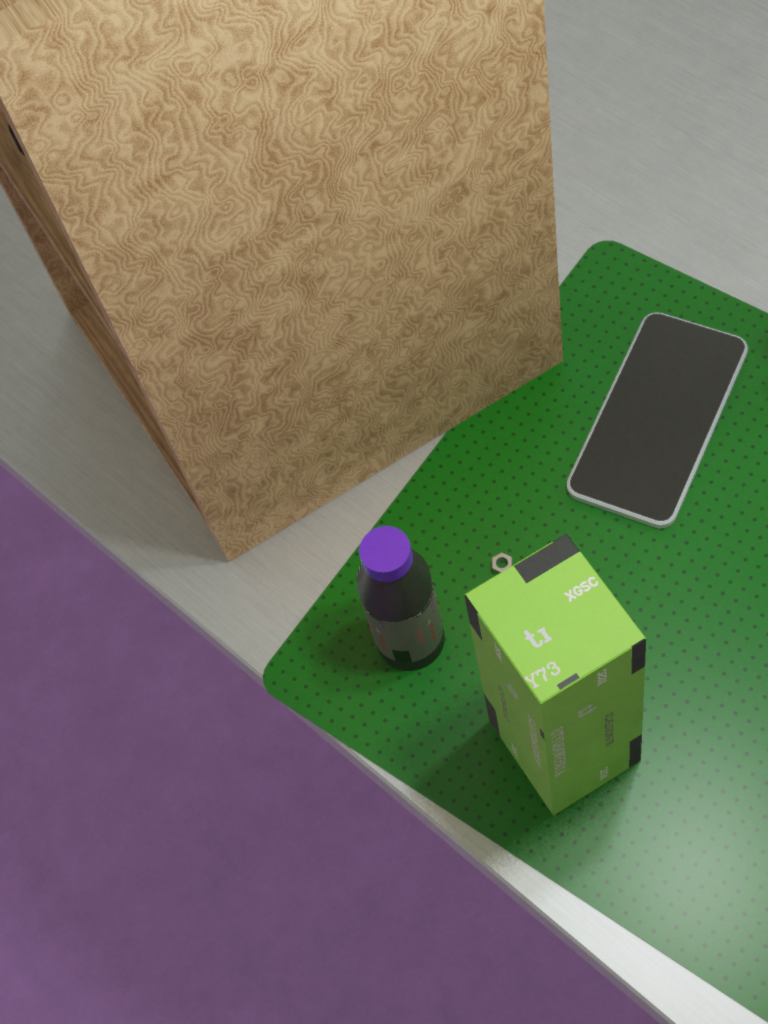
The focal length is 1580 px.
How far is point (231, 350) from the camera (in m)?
0.902
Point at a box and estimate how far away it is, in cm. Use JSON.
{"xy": [560, 672], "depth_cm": 80.6}
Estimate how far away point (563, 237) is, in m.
1.172
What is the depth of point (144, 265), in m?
0.808
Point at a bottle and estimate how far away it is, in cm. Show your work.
Position in the image: (399, 600)
Opposite edges: (363, 607), (433, 589)
Span in the image = √((433 - 363)² + (607 - 589)²) = 72 px
Physical span ≈ 4.4 cm
Distance from the camera = focal length × physical span / span in the image = 1580 × 4.4 / 72 = 96.6 cm
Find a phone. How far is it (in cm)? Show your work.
Position in the image: (657, 420)
Opposite edges: (607, 396), (709, 441)
Span in the image = √((709 - 607)² + (441 - 396)²) = 111 px
Physical span ≈ 7.7 cm
Distance from the camera = focal length × physical span / span in the image = 1580 × 7.7 / 111 = 109.6 cm
